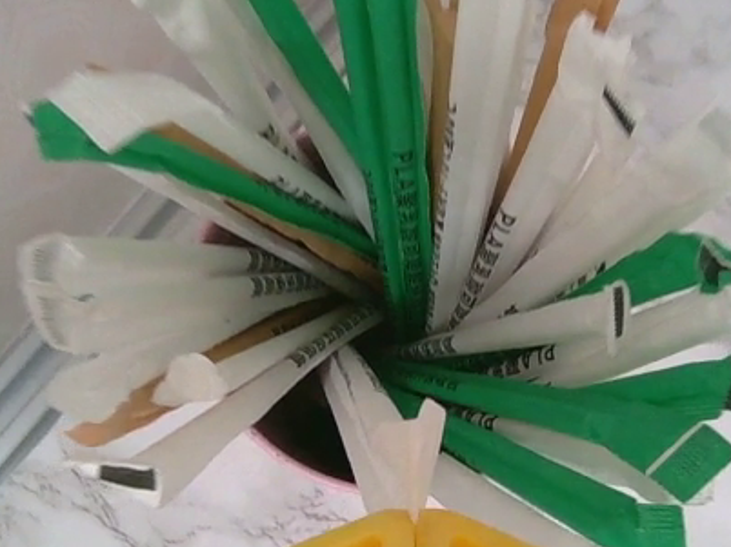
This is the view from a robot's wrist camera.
So is pixel (446, 375) further from the camera than 9.8 centimeters, would you say? Write 1 for yes and 0 for no. 1
What's the camera depth reading for pixel (182, 269)? Reply in plain English. The camera is separated from pixel (182, 269) by 16.3 centimeters.
Pixel (51, 446) is it farther from camera than pixel (635, 458)? Write 1 for yes and 0 for no. 1
How far would I have to move to get from pixel (95, 420) to pixel (182, 269) in a straight line? Reply in plain English. distance from pixel (95, 420) to pixel (182, 269) is roughly 4.4 centimeters
